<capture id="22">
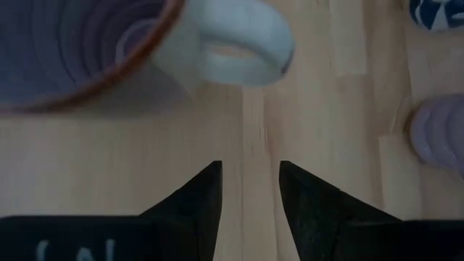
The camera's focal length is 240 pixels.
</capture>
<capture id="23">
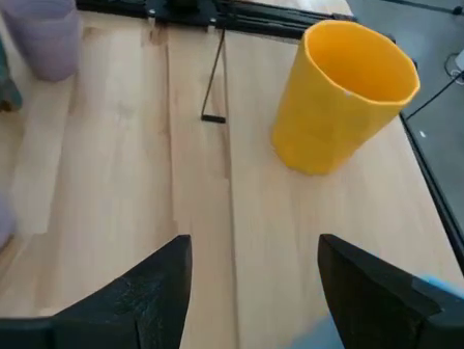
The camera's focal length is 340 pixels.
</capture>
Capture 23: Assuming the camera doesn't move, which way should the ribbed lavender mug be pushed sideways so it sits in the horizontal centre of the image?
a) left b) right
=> b)
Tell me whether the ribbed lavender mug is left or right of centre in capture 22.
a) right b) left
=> a)
